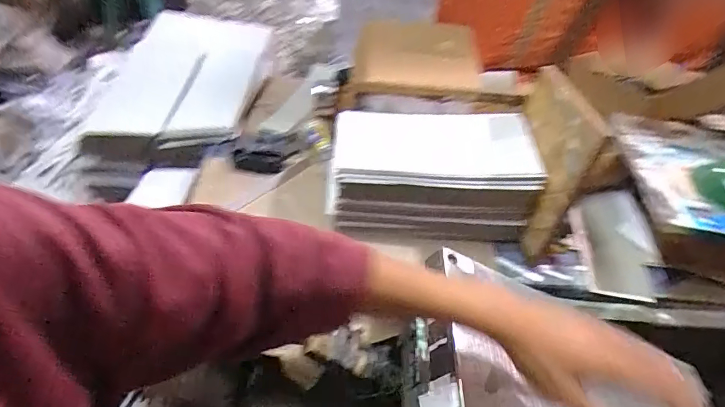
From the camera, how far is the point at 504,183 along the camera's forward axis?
753mm

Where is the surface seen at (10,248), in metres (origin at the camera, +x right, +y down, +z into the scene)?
(-0.170, 0.022, 0.206)

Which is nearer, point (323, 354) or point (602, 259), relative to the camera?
point (323, 354)

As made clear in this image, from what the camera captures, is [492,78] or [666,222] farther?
[492,78]

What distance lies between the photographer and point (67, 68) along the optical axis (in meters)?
2.368

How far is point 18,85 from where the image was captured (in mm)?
2013

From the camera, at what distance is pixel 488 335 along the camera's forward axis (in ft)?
1.199

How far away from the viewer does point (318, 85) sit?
1.128 m

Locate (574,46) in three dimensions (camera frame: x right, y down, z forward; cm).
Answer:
(118.5, -87.7, 238.4)

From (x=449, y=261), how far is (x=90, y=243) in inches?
14.79

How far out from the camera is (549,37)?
2394mm

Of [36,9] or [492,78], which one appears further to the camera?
[36,9]

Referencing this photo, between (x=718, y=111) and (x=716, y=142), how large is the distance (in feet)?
0.785

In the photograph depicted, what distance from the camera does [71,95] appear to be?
205.4 cm

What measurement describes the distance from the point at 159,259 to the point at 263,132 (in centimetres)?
78.9

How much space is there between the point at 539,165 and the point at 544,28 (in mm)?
1760

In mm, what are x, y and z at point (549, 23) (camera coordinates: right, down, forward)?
(1006, -968, 2296)

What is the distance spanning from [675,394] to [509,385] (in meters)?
0.135

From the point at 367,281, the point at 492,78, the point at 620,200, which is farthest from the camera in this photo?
the point at 492,78

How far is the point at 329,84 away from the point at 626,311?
81.3 cm

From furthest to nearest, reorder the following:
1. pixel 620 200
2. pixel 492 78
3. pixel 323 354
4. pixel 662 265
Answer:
pixel 492 78
pixel 620 200
pixel 662 265
pixel 323 354

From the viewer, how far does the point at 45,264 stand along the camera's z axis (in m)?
0.219

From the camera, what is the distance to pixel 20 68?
2.030 m
